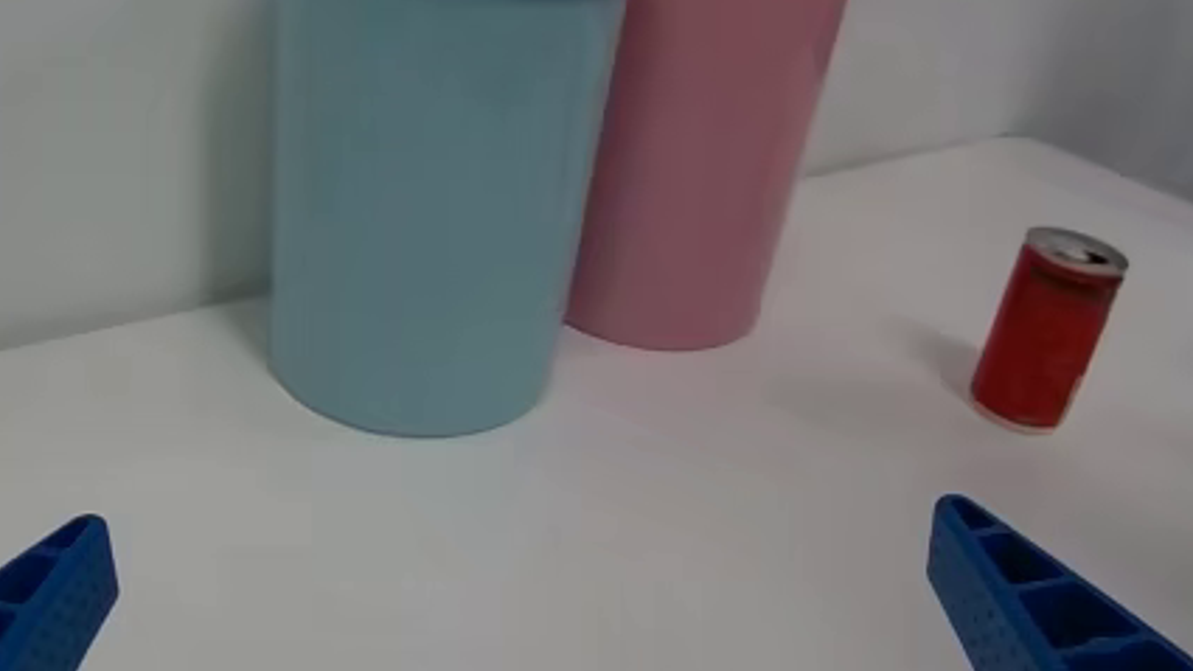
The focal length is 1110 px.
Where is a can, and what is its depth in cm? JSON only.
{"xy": [1056, 299], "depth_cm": 56.1}
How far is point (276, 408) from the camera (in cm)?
51.5
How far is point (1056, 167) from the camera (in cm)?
99.4
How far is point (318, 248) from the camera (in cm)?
48.7
